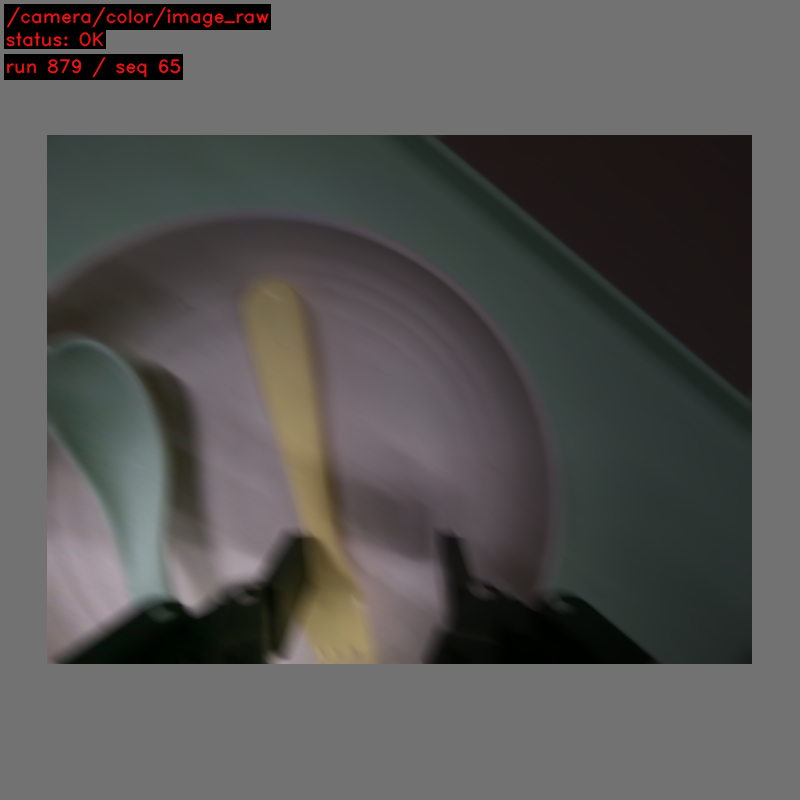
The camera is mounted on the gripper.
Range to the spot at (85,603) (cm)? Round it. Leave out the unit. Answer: 16
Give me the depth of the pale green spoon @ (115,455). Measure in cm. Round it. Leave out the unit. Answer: 14
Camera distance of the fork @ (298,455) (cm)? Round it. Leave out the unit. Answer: 16
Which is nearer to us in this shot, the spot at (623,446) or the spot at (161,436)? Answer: spot at (161,436)
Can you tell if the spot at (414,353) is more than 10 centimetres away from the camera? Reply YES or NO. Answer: YES
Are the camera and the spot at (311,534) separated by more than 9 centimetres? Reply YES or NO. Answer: YES
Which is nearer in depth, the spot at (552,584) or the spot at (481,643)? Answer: spot at (481,643)
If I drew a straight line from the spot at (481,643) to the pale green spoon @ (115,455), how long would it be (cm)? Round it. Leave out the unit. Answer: 13
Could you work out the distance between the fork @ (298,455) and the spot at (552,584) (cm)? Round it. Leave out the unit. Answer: 12
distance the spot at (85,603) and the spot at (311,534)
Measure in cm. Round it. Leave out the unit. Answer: 9
